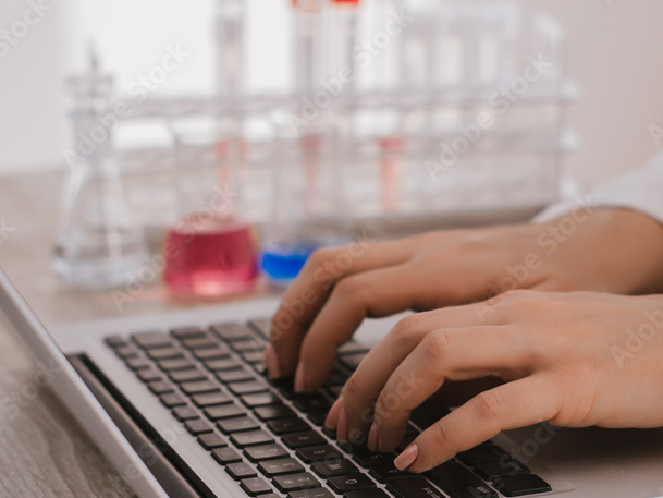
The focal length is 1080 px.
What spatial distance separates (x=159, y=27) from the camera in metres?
3.30

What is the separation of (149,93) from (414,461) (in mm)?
661

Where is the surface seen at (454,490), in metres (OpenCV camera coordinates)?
(0.06, 0.12, 0.51)

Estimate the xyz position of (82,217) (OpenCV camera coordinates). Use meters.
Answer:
(-0.23, -0.03, 1.04)

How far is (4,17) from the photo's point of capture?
322 cm

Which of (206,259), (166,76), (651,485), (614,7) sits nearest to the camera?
(651,485)

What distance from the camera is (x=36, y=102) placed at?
132 inches

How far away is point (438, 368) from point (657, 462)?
124 mm

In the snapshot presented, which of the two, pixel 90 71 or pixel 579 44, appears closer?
pixel 90 71

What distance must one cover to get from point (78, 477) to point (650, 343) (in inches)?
12.8

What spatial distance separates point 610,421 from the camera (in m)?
0.55

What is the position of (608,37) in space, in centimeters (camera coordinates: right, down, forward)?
(69, -53, 267)

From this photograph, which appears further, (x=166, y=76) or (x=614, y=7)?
(x=166, y=76)

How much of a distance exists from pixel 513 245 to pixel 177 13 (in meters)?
2.68

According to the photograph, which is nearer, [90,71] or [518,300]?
[518,300]

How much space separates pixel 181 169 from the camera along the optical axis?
3.45 feet

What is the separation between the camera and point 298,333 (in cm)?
70

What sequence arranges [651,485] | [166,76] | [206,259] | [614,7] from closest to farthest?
[651,485], [206,259], [614,7], [166,76]

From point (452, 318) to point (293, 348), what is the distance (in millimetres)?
154

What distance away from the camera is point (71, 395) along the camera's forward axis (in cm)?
49

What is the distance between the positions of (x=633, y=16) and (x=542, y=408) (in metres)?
2.22

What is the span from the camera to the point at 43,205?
1342 millimetres

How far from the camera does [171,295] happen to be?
3.29ft
